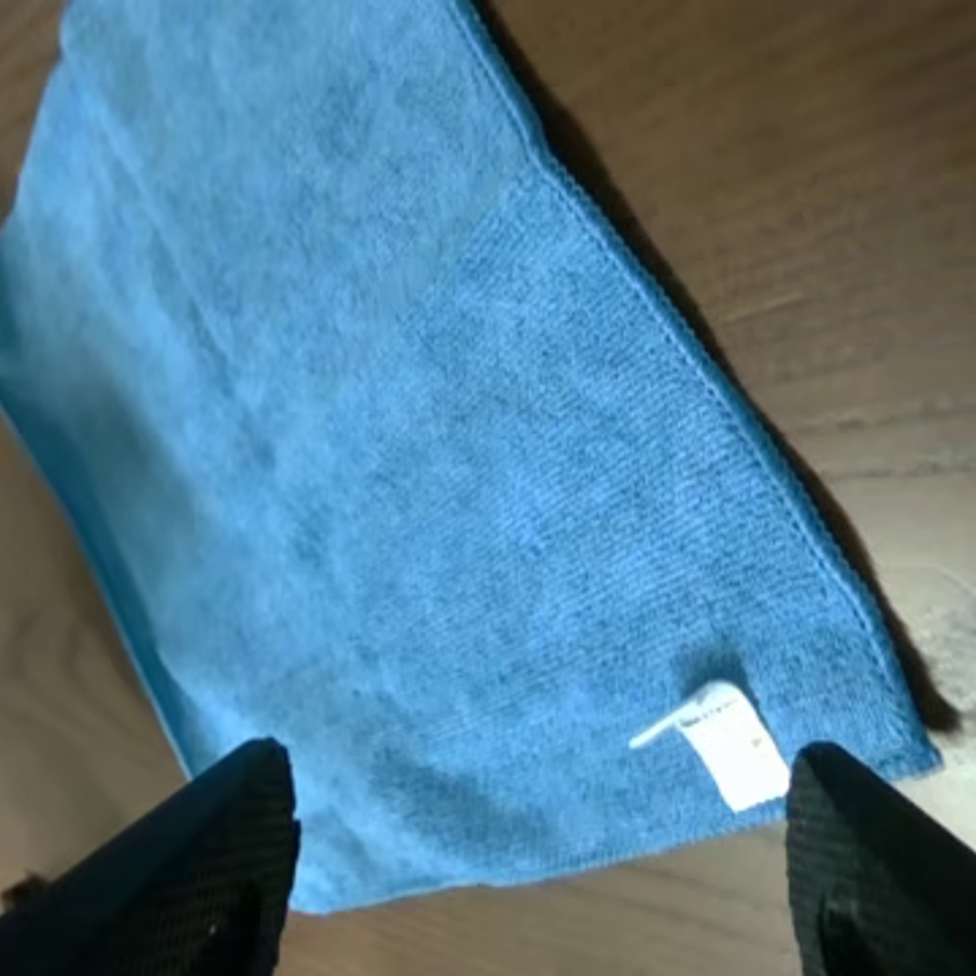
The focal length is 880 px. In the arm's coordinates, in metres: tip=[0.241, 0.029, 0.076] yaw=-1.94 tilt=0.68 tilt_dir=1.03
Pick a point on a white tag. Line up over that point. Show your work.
White tag: at (719, 722)
Spot straight below the gripper: (840, 555)
Error right in the picture ≈ -0.021 m
Error up in the picture ≈ -0.045 m
Picture right, in the arm's axes = (cos(yaw), sin(yaw)) = (cos(-1.94), sin(-1.94)) = (-0.361, -0.933)
Picture up, in the arm's axes = (-sin(yaw), cos(yaw)) = (0.933, -0.361)
Move = error right × picture right + error up × picture up = -0.021 × (-0.361, -0.933) + (-0.045) × (0.933, -0.361) = (-0.034, 0.036) m
Target = tip + move = (0.241, 0.029) + (-0.034, 0.036) = (0.207, 0.065) m
Length of the move = √((-0.034)² + 0.036²) = 0.050 m
Lined up to begin with (within 0.02 m)? 0.050 ≥ 0.02, so no
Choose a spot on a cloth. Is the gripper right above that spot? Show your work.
Cloth: at (437, 502)
Spot straight below the gripper: (840, 555)
Error right in the picture ≈ -0.107 m
Error up in the picture ≈ -0.015 m (measured parallel to the ground, though from here the point appears above the landing spot)
Picture right, in the arm's axes = (cos(yaw), sin(yaw)) = (cos(-1.94), sin(-1.94)) = (-0.361, -0.933)
Picture up, in the arm's axes = (-sin(yaw), cos(yaw)) = (0.933, -0.361)
Move = error right × picture right + error up × picture up = -0.107 × (-0.361, -0.933) + (-0.015) × (0.933, -0.361) = (0.025, 0.105) m
Target = tip + move = (0.241, 0.029) + (0.025, 0.105) = (0.266, 0.134) m
Length of the move = √(0.025² + 0.105²) = 0.108 m
Lined up (within 0.02 m)? 0.108 ≥ 0.02, so no
